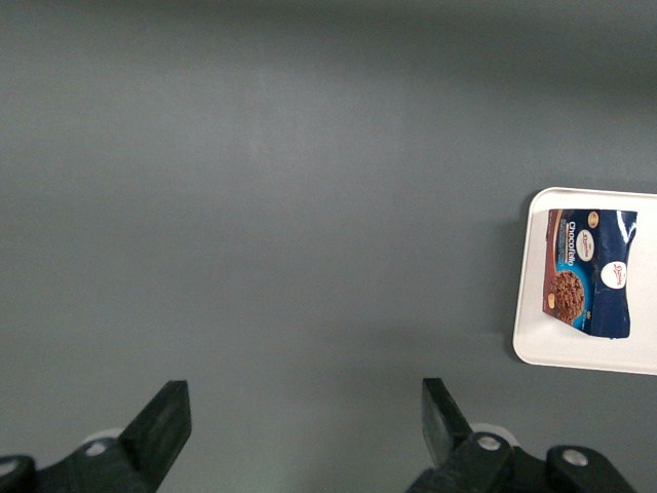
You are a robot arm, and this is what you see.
what depth is the point at (x=461, y=475) at
Say it as you would aloud.

eighty millimetres

Estimate how far the point at (x=547, y=459) lies from the point at (x=509, y=463) in the physical scene. Say it as you would aloud.

nine millimetres

Which is the closer of the two, the point at (x=435, y=394) or the point at (x=598, y=456)?

the point at (x=598, y=456)

